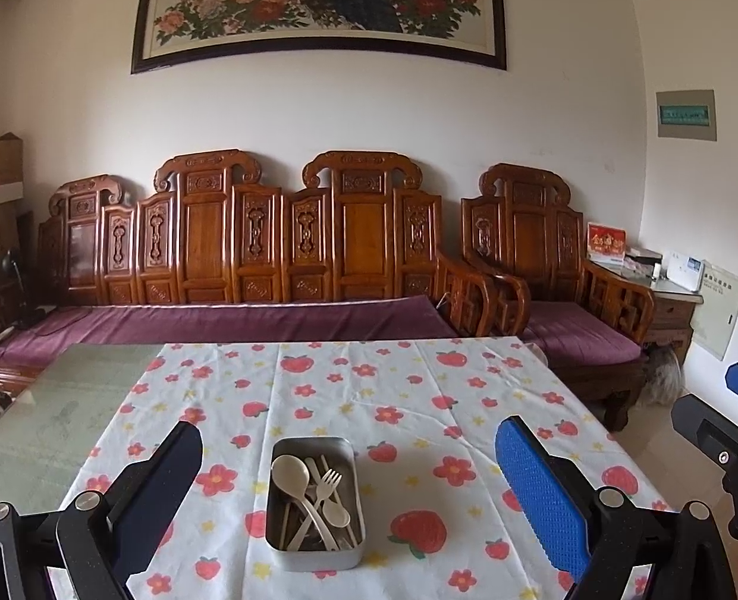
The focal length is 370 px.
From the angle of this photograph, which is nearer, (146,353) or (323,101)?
(146,353)

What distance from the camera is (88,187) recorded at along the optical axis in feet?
4.464

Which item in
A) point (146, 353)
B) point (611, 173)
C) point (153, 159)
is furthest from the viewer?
point (611, 173)

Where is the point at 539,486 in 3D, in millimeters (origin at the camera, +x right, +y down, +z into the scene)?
(47, 50, 83)

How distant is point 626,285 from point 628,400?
0.496m

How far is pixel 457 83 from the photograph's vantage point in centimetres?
146.1

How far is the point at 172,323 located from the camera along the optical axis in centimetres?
128.1

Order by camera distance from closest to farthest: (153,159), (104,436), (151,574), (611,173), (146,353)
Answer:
(151,574) → (104,436) → (146,353) → (153,159) → (611,173)

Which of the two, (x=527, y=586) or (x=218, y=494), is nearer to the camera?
(x=527, y=586)

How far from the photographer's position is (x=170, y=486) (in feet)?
0.272

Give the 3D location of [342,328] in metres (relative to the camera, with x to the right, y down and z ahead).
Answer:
(-0.095, 0.101, 1.297)

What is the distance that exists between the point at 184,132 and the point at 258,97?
378 millimetres

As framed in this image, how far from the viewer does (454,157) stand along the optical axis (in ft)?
5.173

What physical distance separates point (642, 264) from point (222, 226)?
2.147m

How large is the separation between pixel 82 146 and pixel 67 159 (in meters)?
0.125

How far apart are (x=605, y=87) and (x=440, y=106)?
106.8 centimetres

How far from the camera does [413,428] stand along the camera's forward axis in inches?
25.31

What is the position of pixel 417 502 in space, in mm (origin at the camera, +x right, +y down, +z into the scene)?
(74, 296, 476)

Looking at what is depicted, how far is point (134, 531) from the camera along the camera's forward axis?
0.060 metres

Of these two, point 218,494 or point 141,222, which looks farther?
point 141,222

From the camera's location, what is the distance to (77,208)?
1371 millimetres

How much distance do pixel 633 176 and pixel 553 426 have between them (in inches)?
73.80

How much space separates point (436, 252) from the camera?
62.37 inches
